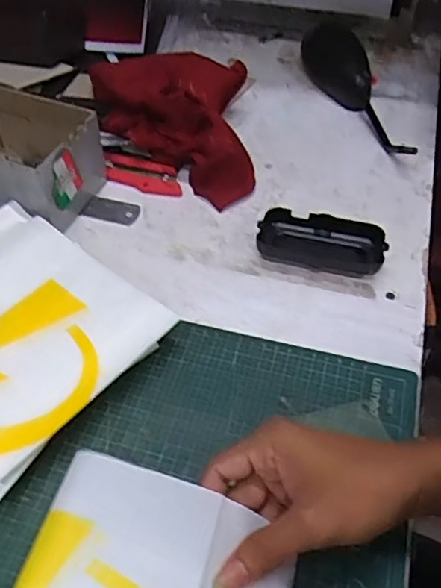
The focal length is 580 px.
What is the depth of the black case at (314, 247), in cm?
52.8
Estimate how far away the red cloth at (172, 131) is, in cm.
61.7
